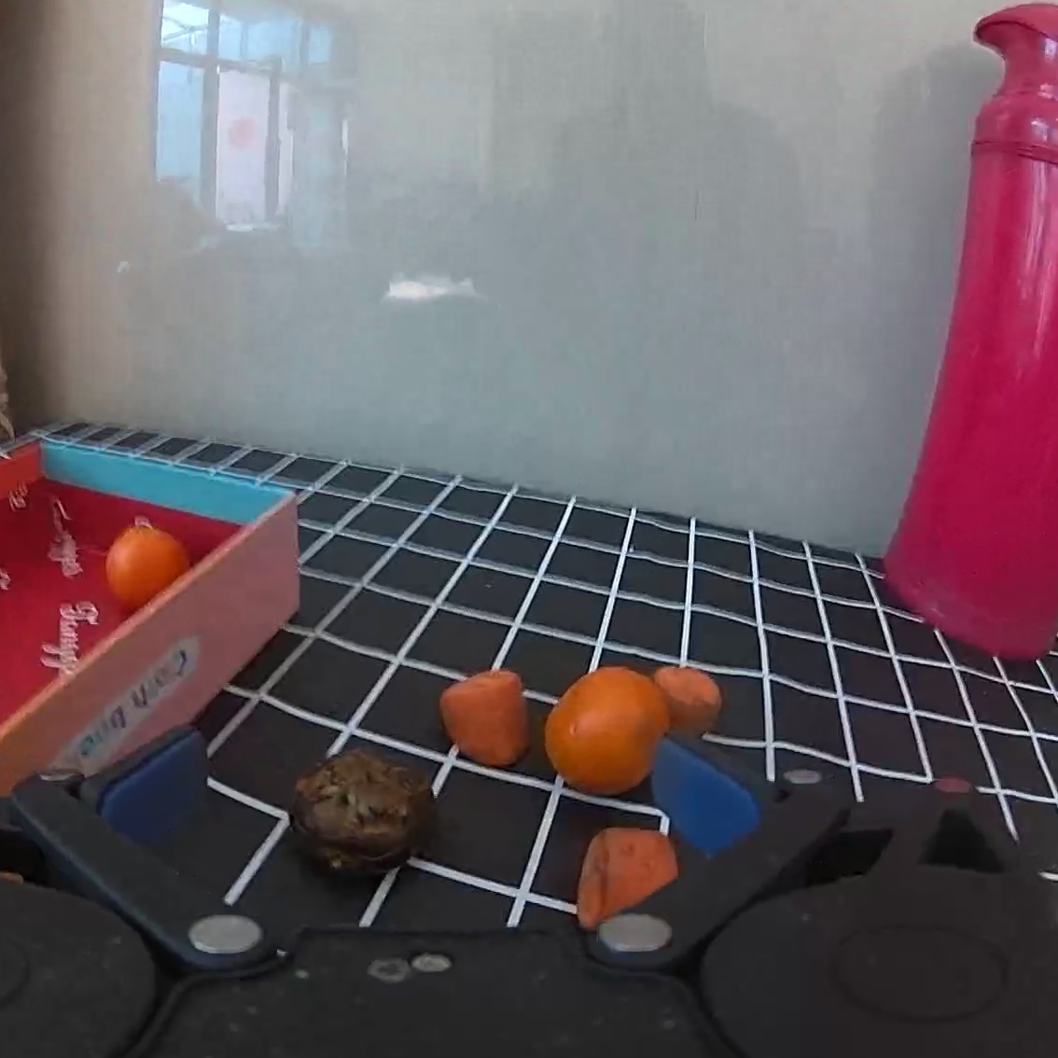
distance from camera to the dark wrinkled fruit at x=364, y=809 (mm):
177
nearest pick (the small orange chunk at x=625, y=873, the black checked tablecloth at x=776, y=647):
small orange chunk
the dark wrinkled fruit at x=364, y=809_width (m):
0.04
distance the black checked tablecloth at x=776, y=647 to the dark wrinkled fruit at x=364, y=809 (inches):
8
